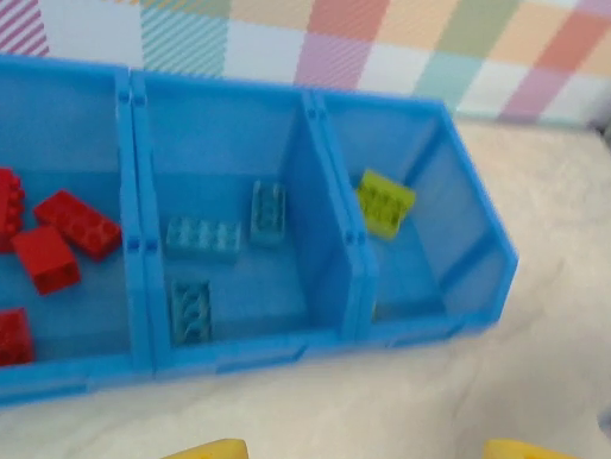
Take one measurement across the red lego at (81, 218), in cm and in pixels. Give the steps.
Physical size ≈ 3.3 cm
Edges: (68, 239), (90, 207)
Size in pixels = √((90 - 68)² + (239 - 207)²) = 39 px
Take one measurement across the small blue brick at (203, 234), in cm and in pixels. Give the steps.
Physical size ≈ 3.6 cm
Edges: (200, 259), (205, 220)
Size in pixels = √((205 - 200)² + (259 - 220)²) = 39 px
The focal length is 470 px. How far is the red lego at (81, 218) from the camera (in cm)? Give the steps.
Distance from the camera = focal length × physical size / size in pixels = 470 × 3.3 / 39 = 39.8 cm
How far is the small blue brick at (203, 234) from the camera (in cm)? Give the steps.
Distance from the camera = focal length × physical size / size in pixels = 470 × 3.6 / 39 = 43.4 cm
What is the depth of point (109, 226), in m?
0.396
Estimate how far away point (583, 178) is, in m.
0.732
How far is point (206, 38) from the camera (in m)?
0.512
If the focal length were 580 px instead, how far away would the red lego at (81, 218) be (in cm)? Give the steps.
Distance from the camera = focal length × physical size / size in pixels = 580 × 3.3 / 39 = 49.1 cm
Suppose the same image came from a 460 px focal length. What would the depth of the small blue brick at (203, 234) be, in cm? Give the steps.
Distance from the camera = focal length × physical size / size in pixels = 460 × 3.6 / 39 = 42.5 cm
